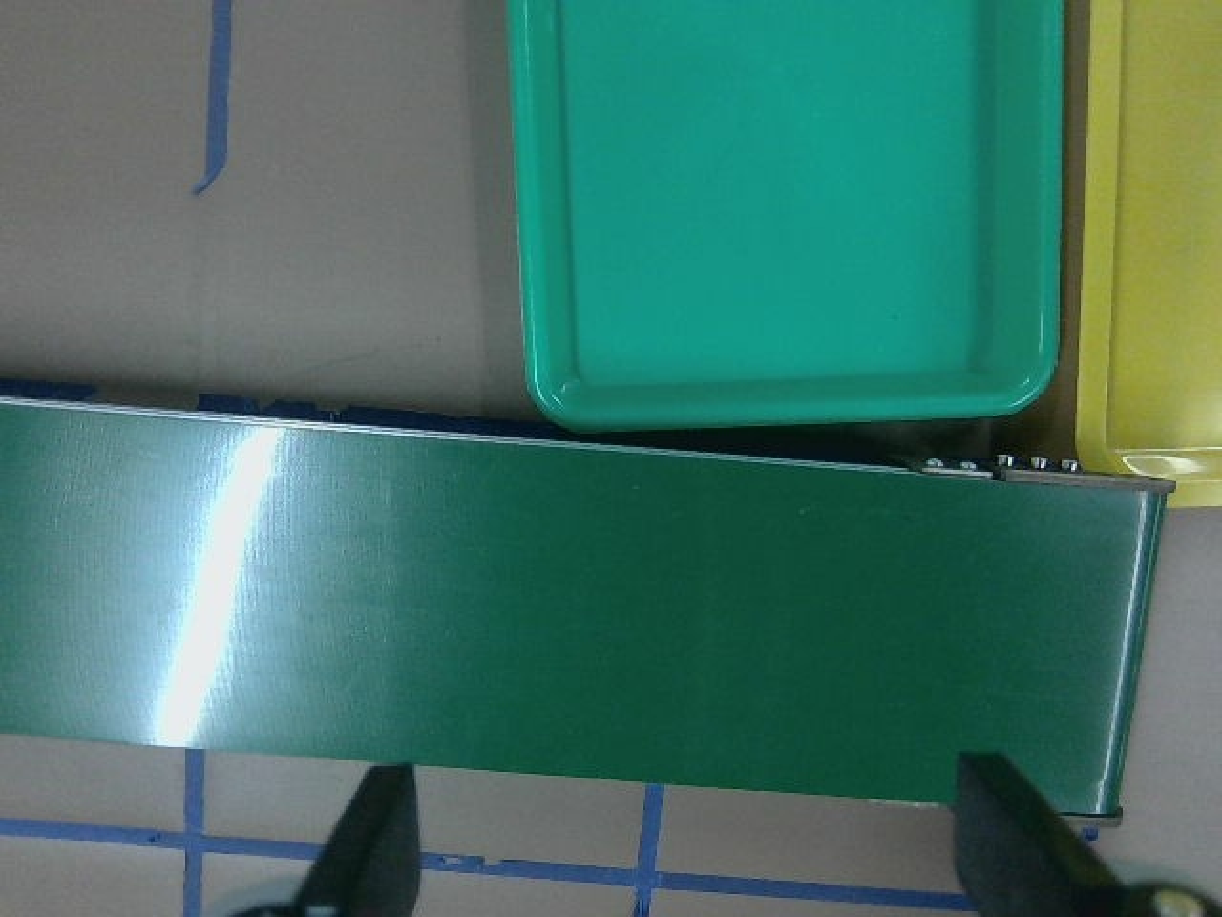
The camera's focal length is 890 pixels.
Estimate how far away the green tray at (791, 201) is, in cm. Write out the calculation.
Real span ≈ 24.9 cm
Edges: (520, 214), (1058, 214)
Span in the image = 1058 - 520 = 538 px
Depth = focal length · real span / span in the image = 890 · 24.9 / 538 = 41.2 cm
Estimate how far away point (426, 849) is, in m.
0.480
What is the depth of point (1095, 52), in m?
0.397
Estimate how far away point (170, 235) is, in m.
0.439
